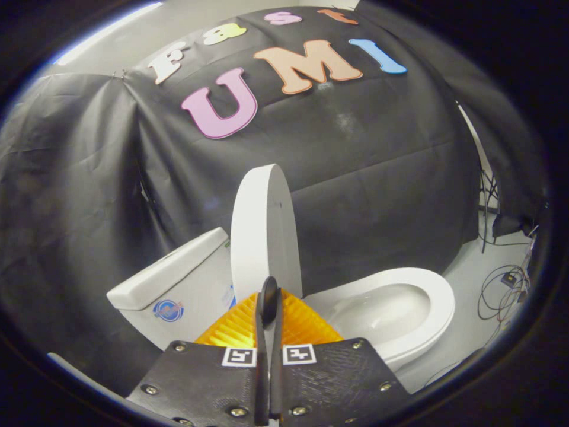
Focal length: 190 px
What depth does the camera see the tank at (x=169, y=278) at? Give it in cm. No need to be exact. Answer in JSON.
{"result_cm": 25}

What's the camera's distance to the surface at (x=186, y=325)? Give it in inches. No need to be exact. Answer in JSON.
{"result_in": 9}

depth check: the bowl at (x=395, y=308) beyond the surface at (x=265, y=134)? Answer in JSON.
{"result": false}

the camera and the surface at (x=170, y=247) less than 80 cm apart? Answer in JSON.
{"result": true}

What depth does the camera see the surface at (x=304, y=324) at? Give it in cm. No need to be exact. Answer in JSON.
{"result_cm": 9}

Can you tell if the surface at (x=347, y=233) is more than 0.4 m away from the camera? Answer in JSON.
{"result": true}

